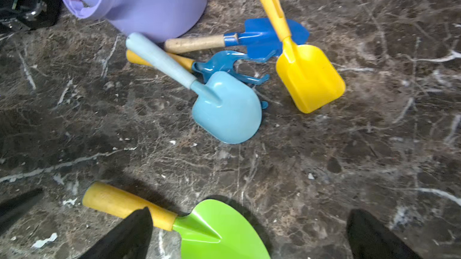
[request] When the yellow spade @ (313, 81) and the light blue spade @ (226, 111) are slid together sideways, which edge of the yellow spade @ (313, 81) makes contact, right or left?
[reply] Left
[request] If the photo were rotated 90 degrees clockwise, which would be further left: the wooden handle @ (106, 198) or the light blue spade @ (226, 111)?
[reply] The wooden handle
[request] Horizontally in the camera view, the space between the wooden handle and the yellow spade @ (313, 81) lies on which side of the wooden handle, right or left?
[reply] Right
[request] To line up the gripper with the wooden handle, which way, left or right, should the gripper be moved in the camera's view?
[reply] Left
